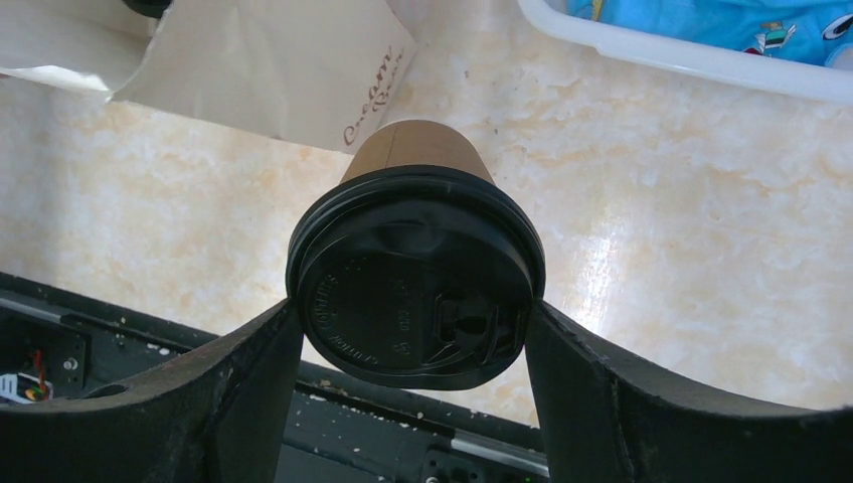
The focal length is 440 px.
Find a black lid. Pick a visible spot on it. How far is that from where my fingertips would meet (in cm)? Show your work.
Where the fingertips would meet: at (415, 304), depth: about 14.9 cm
Black lid: at (415, 261), depth: about 12.5 cm
Ahead = object depth - fingertip depth = 12.5 - 14.9 = -2.4 cm
Right of the fingertips: about 0.1 cm
Down from the fingertips: about -1.6 cm
Total distance = sqrt(ahead^2 + right^2 + down^2) = sqrt((-2.4)^2 + 0.1^2 + (-1.6)^2) = 2.9 cm
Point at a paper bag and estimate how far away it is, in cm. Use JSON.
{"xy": [232, 70], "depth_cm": 22.5}
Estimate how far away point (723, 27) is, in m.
0.30
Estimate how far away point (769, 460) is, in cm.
4.8
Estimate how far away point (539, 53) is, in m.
0.37
